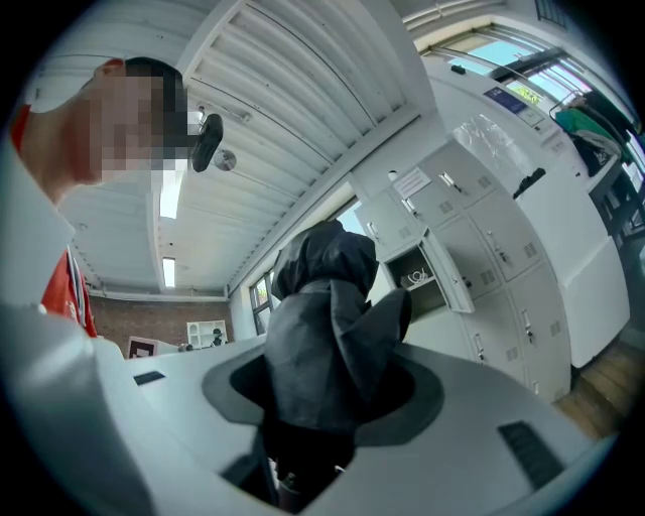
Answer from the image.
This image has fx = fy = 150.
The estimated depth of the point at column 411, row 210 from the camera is 0.85 metres.
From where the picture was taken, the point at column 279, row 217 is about 2.44 metres away.
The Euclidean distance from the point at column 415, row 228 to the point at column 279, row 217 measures 2.12 metres.
